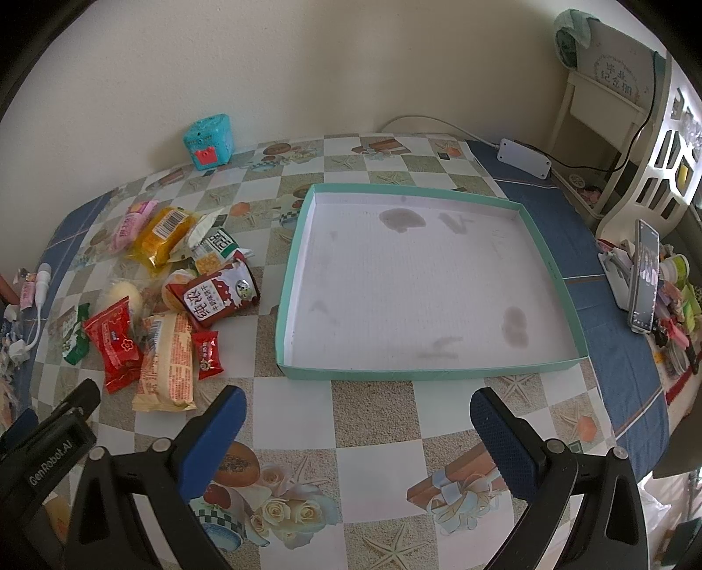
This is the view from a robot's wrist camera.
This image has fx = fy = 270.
Taking depth into account, what's the distance between the surface at (544, 183) and the surface at (302, 213) in inches? Roughly is fine.

20

Distance of the surface at (162, 384) from the lens in inches? Roughly is fine.

7

Tell me the distance from the viewpoint to the surface at (197, 156). Answer in inches. Roughly is fine.

15

Camera-to-surface at (443, 153) range in inches? Roughly is fine.

17

